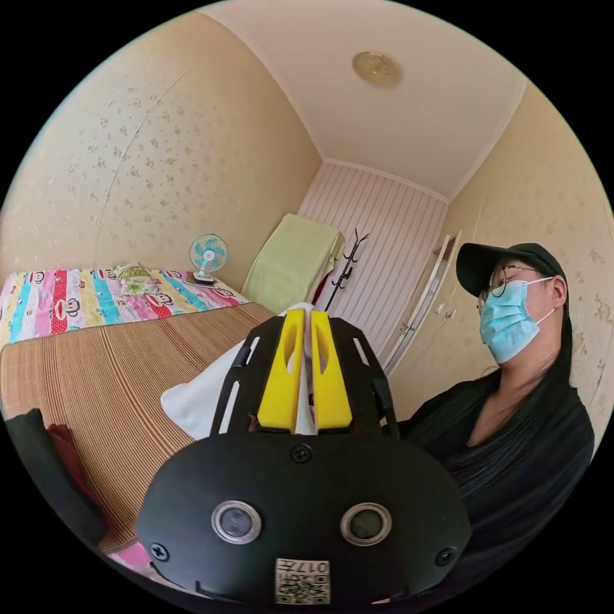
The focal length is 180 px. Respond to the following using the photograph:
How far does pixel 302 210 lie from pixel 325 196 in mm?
578

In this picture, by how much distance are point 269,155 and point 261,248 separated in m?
1.615

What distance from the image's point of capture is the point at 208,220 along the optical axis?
196.5cm

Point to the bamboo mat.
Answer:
(95, 377)

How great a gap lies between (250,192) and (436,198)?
11.300ft

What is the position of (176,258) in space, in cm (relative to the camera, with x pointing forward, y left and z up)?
(181.1, 165.9, 68.2)

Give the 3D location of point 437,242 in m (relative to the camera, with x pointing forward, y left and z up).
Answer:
(2.709, -2.351, 1.328)

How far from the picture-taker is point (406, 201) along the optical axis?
2831 millimetres

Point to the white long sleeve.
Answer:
(192,402)

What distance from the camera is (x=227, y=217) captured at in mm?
2182

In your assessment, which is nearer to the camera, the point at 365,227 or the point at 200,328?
the point at 200,328

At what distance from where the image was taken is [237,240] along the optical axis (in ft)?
8.369

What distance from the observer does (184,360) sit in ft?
2.658

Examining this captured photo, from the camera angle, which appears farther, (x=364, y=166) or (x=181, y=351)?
(x=364, y=166)

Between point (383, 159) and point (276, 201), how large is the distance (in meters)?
2.195

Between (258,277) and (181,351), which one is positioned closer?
(181,351)

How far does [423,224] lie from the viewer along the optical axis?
2.797m

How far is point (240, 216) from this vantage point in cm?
236.1

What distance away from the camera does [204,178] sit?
5.198ft
